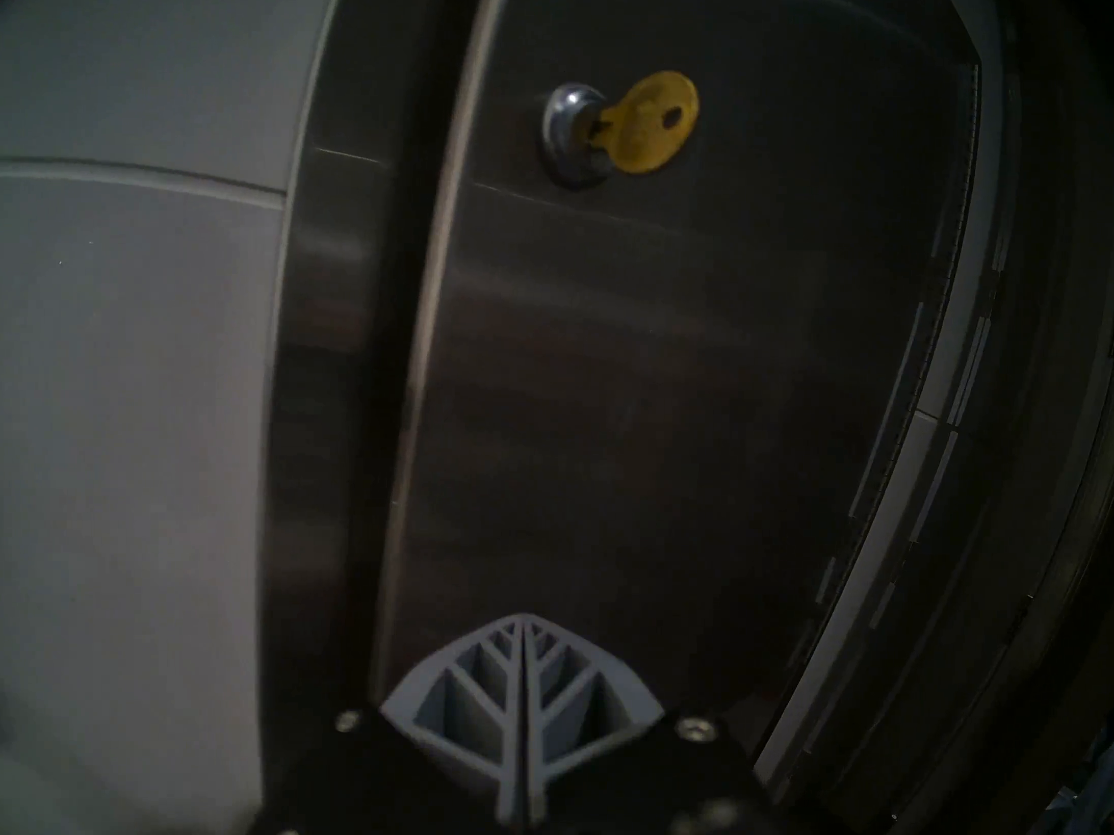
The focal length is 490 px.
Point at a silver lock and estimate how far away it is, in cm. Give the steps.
Location: (570, 135)
Opposite edges: (571, 82), (576, 188)
Apparent span = sqrt((576 - 571)^2 + (188 - 82)^2) = 106 px
Physical span ≈ 2.8 cm
Distance from the camera = focal length * physical span / apparent span = 490 * 2.8 / 106 = 12.9 cm
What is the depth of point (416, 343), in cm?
12.6
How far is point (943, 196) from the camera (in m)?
0.26
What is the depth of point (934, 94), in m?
0.22
